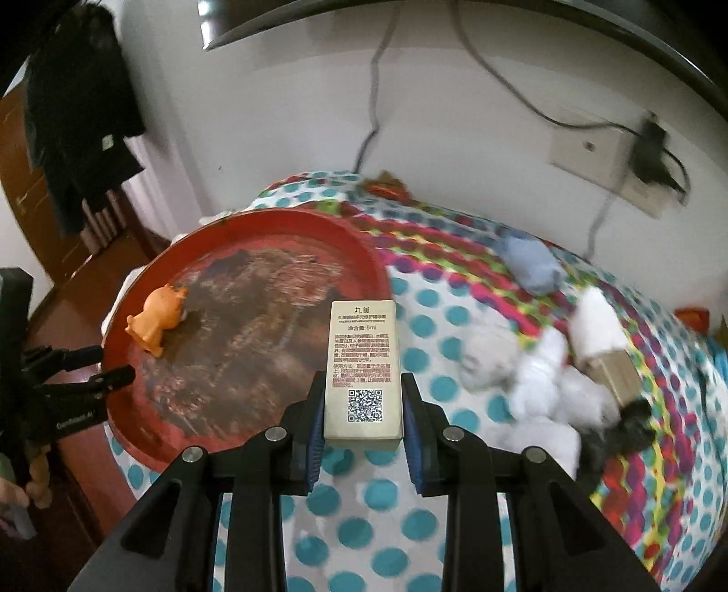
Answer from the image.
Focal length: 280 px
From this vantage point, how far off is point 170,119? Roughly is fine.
~0.57 metres
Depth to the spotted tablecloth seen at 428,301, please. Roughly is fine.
~0.27 metres
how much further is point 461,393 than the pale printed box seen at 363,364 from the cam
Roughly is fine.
~0.10 metres
